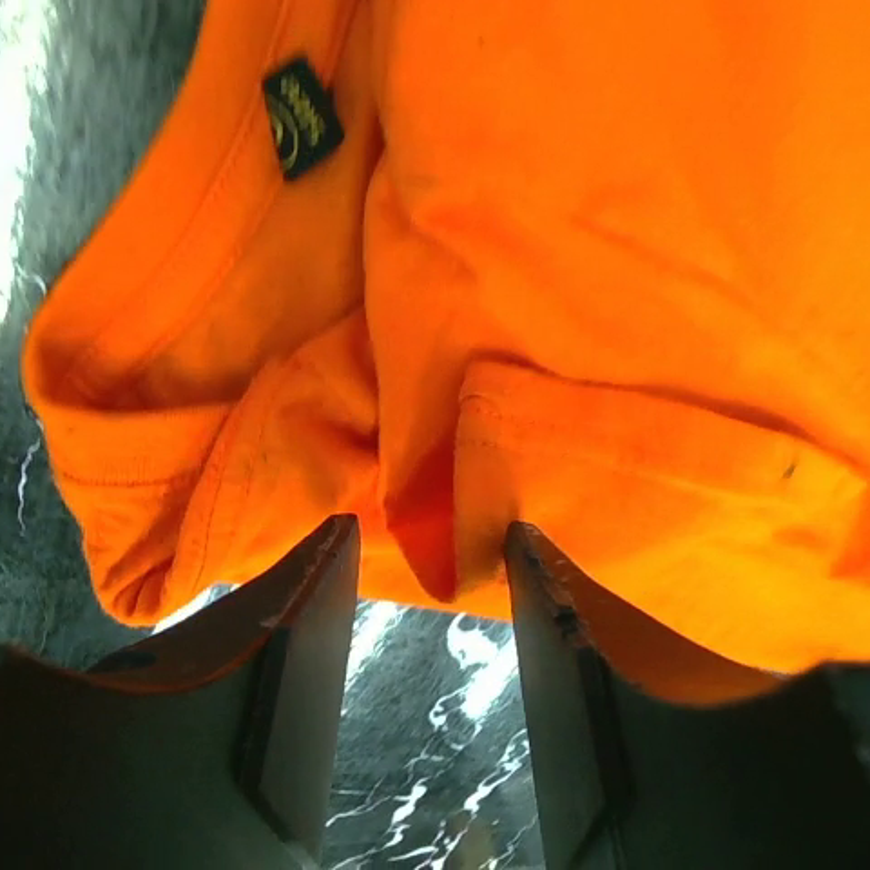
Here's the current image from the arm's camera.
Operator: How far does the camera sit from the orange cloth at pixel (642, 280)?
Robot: Depth: 14.6 cm.
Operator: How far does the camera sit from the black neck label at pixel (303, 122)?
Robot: Depth: 11.7 cm.
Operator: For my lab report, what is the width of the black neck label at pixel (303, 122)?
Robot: 1.1 cm, roughly.
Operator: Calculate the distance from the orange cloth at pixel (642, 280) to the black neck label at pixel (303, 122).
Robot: It's about 7.4 cm.
